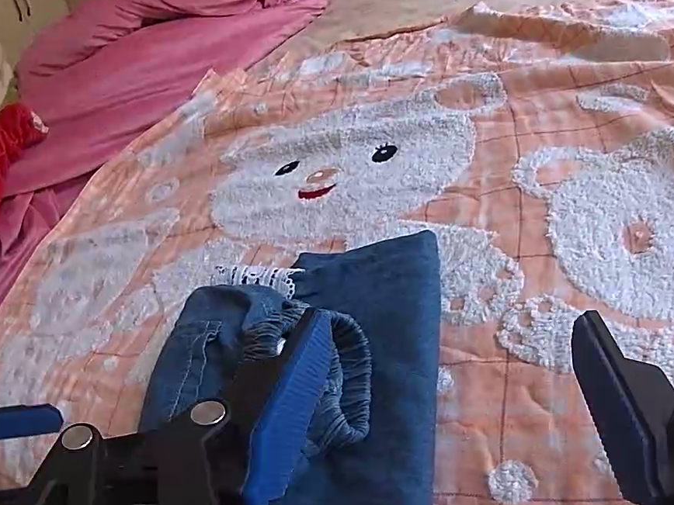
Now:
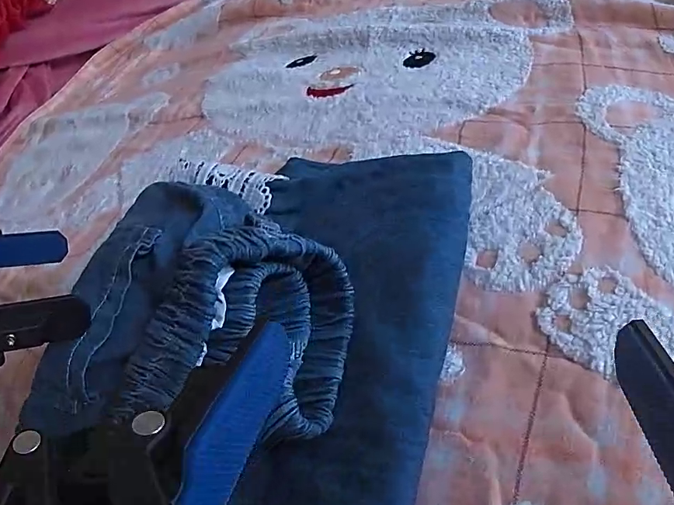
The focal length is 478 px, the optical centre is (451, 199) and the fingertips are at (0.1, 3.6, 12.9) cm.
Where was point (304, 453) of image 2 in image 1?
[353, 455]
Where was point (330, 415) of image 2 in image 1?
[367, 425]
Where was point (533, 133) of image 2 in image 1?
[482, 203]
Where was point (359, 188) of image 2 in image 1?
[360, 271]
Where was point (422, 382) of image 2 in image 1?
[426, 394]
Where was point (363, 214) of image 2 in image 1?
[366, 289]
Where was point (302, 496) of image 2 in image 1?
[357, 485]
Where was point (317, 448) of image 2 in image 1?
[362, 450]
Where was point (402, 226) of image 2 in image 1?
[395, 293]
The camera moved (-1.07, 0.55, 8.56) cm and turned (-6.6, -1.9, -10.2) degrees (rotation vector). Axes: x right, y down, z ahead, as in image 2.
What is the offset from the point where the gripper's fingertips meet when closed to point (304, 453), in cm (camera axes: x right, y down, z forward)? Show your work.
Match in image 1: (353, 455)
Lens distortion: noticeable, but triangulation still works here
Corrected for the turn = (353, 455) rotated by (6.6, 1.9, 10.2) degrees = (337, 368)
Disparity in y = 368 - 453 = -85 px
Pixels from centre = 368 - 199 = 169 px
Depth = (focal length * move down - pixels from centre * move ahead) / disparity = (478 * 0.55 - 169 * 8.56) / (-85) = (262.9 - 1446.64) / (-85) = -1183.74 / (-85) = 13.9 cm
Right of the camera ≈ -5.0 cm
Down from the camera ≈ 8.5 cm
Offset = (right, down, depth) - fingertips = (-5.0, 8.5, 13.9) - (0.1, 3.6, 12.9) = (-5.1, 4.9, 1.0) cm
Is that point where the fingertips would close? no
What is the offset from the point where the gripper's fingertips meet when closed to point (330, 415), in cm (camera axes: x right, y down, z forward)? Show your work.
Match in image 1: (367, 425)
Lens distortion: too large to triangulate
Depth ≈ 15.0 cm
Right of the camera ≈ -4.2 cm
Down from the camera ≈ 7.5 cm
Offset = (right, down, depth) - fingertips = (-4.2, 7.5, 15.0) - (0.1, 3.6, 12.9) = (-4.3, 3.9, 2.1) cm
Is that point where the fingertips would close? no
